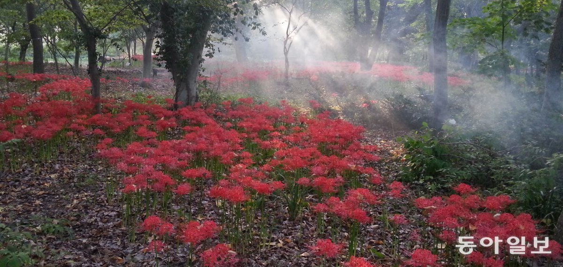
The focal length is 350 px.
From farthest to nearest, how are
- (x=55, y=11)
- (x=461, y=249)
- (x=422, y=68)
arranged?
(x=422, y=68) > (x=55, y=11) > (x=461, y=249)

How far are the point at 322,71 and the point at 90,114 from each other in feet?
41.2

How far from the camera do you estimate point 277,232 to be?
4.48m

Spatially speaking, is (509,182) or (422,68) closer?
(509,182)

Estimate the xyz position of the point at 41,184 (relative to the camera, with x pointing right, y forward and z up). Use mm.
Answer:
(-3805, 5582, -811)

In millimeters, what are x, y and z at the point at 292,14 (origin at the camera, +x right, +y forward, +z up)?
(966, 30844, 10440)

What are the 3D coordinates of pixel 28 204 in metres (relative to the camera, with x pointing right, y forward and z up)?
(-3.56, 4.96, -1.00)

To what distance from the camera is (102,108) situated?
9266mm

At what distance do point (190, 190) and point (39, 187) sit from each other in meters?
3.02

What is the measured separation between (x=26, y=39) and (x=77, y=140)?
11159mm

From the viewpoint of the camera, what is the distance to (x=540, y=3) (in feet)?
32.2

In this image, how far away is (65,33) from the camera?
12.8 meters

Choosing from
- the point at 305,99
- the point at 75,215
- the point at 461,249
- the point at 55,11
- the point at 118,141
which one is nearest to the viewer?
the point at 461,249

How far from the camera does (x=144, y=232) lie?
4.32 metres

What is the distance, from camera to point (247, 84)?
54.3 feet

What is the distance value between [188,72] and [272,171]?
18.9 feet

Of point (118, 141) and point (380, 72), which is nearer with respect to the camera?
point (118, 141)

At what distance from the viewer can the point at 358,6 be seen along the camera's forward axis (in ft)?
105

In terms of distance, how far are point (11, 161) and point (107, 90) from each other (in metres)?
7.66

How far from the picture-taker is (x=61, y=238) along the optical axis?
13.4 feet

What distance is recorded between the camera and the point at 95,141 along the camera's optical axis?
722 centimetres

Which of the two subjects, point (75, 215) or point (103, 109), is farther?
point (103, 109)

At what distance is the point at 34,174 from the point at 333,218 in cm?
510
